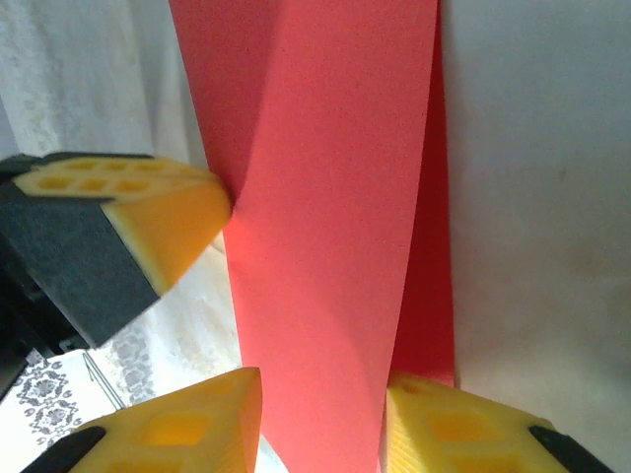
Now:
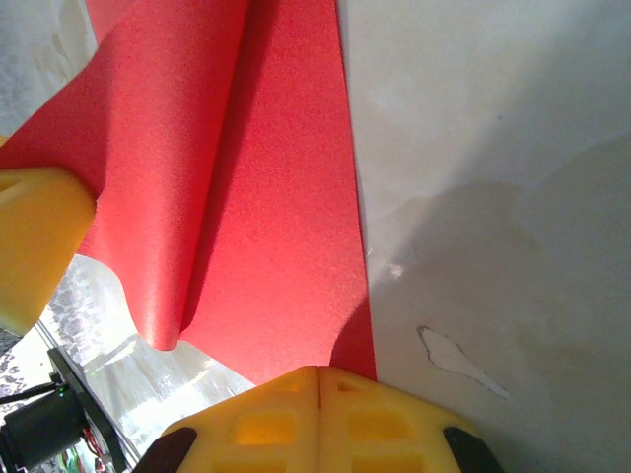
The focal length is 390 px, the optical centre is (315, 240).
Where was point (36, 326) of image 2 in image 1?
[101, 383]
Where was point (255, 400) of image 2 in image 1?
on the gripper
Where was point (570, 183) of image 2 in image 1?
out of view
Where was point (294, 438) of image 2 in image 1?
on the gripper
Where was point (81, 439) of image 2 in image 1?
out of view
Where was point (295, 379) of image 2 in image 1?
on the gripper
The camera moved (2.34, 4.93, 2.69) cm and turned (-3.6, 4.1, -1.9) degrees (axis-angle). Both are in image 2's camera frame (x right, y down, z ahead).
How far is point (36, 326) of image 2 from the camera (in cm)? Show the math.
In image 1: (101, 383)
Lens distortion: small
Without the rotation = (101, 383) rotated by (3.6, -4.1, 1.9) degrees = (64, 354)
Disparity in x = 64 − 36 = 28 px
Pixels from centre = 64 − 315 = -251 px
Depth = (focal length × move right − pixels from centre × move ahead) ÷ disparity = (390 × 2.34 − (-251) × 2.69) ÷ 28 = (912.6 − (-675.19)) ÷ 28 = 1587.79 ÷ 28 = 56.7 cm
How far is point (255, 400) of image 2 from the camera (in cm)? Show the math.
In image 1: it moves with the camera, so can't triangulate
Depth by eye ≈ 7.3 cm
